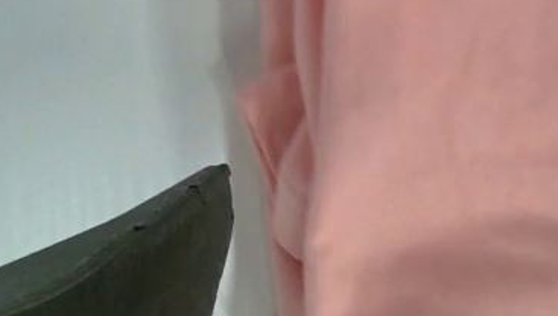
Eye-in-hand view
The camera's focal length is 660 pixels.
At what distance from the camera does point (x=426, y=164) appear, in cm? 21.5 centimeters.
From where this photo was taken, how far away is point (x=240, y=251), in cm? 22.4 centimeters.
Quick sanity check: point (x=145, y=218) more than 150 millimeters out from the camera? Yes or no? No.
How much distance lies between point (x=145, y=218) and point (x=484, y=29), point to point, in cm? 14.3 centimeters.
